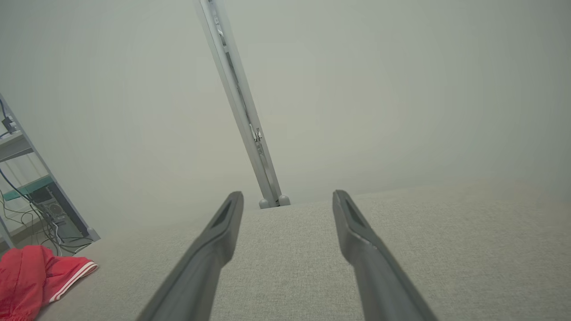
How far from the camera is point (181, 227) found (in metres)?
0.533

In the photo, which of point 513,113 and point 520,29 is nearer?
point 520,29

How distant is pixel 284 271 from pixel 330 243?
0.082 m

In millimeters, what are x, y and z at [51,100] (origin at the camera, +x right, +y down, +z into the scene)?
(-908, -303, 806)

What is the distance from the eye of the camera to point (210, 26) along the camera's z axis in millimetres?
620

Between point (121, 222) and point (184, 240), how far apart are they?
81.8 cm

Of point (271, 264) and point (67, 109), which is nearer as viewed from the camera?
point (271, 264)

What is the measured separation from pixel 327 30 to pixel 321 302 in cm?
63.5

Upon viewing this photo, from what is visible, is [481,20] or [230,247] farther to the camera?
[481,20]

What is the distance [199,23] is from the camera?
622 mm

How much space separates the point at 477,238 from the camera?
27.3 centimetres

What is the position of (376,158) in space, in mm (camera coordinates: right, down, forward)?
(290, -63, 701)

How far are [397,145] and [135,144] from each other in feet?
3.043

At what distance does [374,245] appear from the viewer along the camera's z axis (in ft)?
0.238

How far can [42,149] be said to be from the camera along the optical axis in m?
0.922

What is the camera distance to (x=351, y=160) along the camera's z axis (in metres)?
0.720

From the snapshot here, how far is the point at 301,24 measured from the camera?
0.587 m
